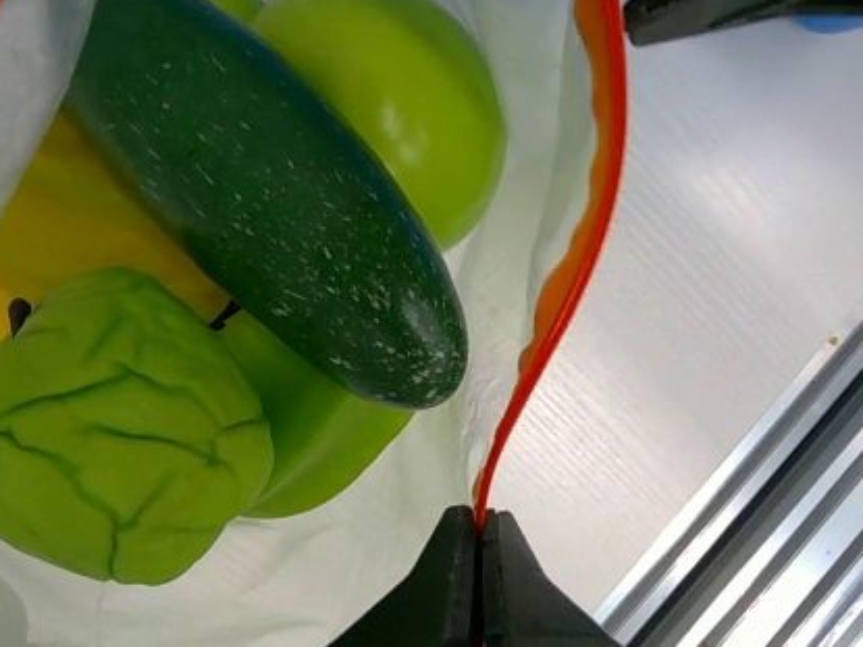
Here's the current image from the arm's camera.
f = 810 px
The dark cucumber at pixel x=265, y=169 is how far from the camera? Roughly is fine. around 166 mm
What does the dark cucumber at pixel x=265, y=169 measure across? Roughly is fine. around 44 mm
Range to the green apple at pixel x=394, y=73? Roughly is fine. around 195 mm
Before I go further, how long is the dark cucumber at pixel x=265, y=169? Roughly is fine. around 109 mm
